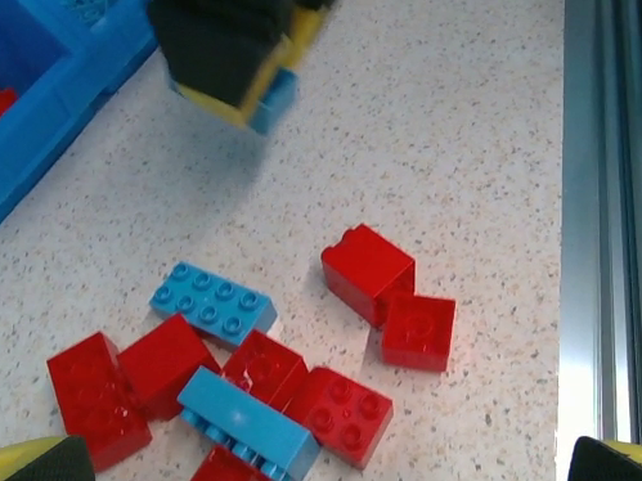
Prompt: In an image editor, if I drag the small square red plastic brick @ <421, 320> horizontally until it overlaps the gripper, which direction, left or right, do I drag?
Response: Left.

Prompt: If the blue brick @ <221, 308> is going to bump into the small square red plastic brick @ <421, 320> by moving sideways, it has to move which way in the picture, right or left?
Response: Right.

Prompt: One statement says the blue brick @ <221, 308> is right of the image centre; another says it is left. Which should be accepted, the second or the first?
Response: The second.

